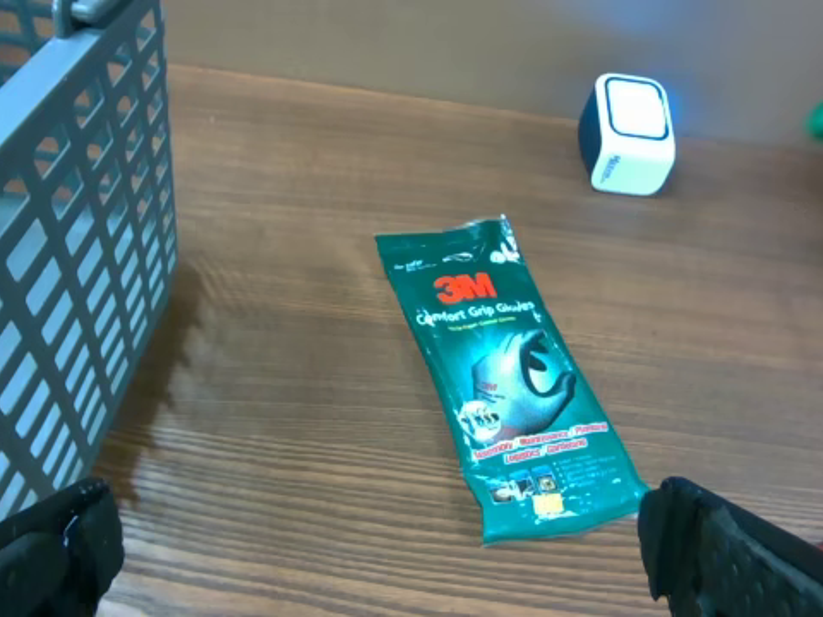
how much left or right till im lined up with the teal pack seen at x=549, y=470 11.3 cm to the right.
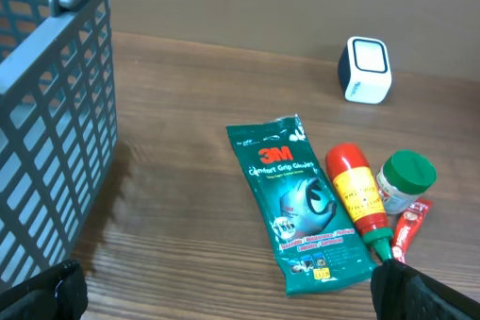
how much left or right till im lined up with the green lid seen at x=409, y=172 24.5 cm to the right.
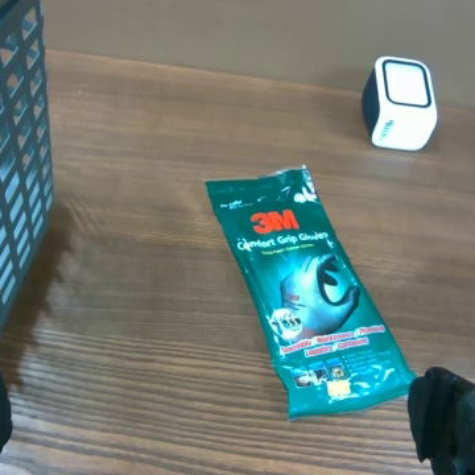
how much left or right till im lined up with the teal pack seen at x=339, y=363 11.3 cm to the right.
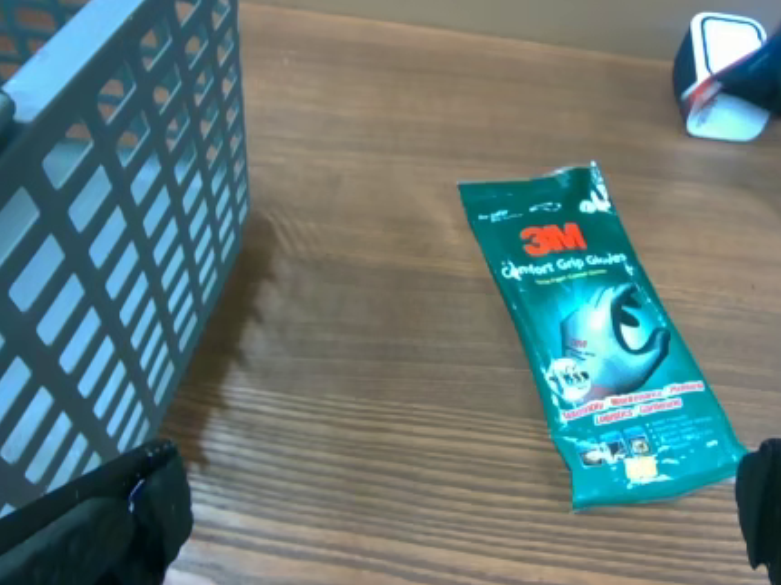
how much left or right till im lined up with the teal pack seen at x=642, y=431 11.3 cm to the right.
